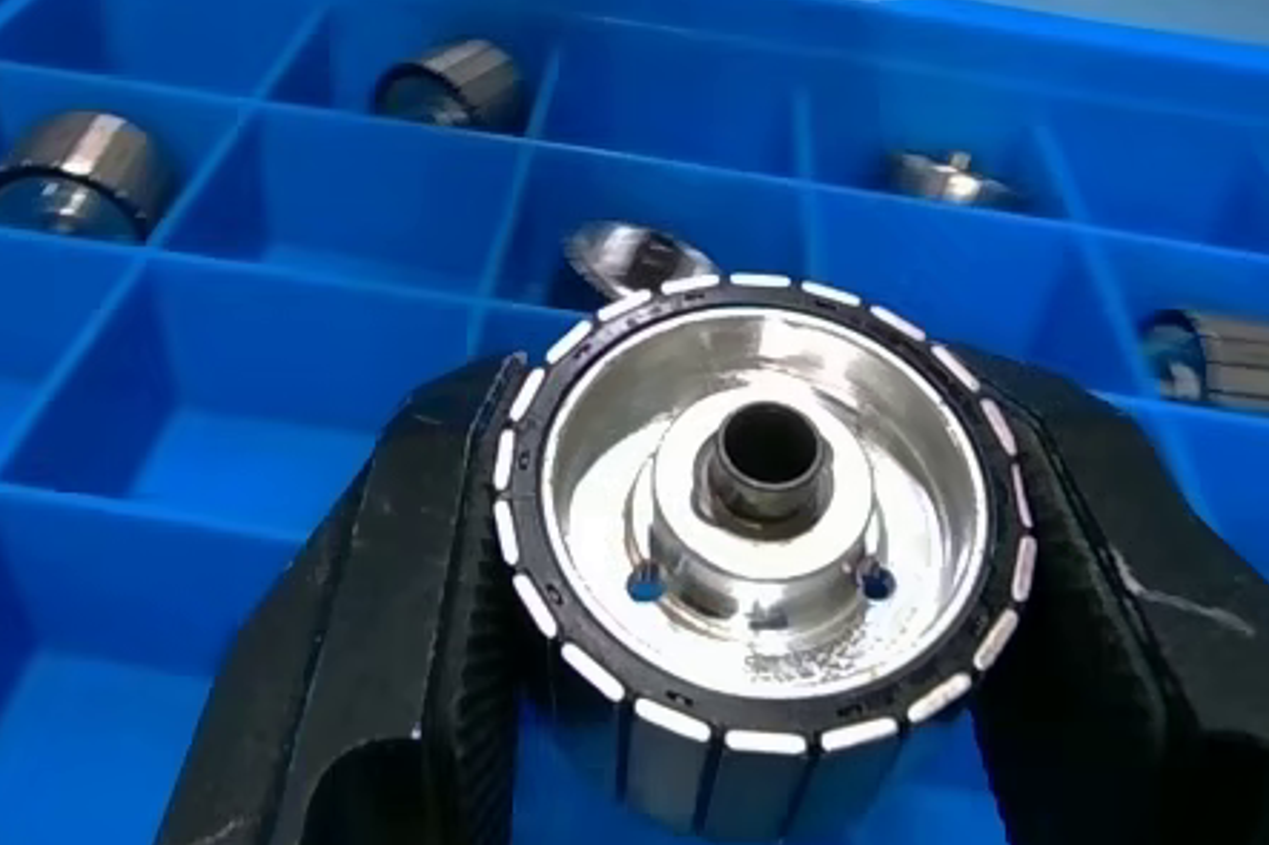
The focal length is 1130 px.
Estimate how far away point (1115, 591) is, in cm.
6.6
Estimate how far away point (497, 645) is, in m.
0.070
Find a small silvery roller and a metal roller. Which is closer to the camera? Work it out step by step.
Small silvery roller: pixel (84, 176), depth ≈ 19.6 cm
Metal roller: pixel (766, 537), depth ≈ 7.1 cm
Comparison: 7.1 < 19.6
Answer: metal roller
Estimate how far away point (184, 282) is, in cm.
17.7
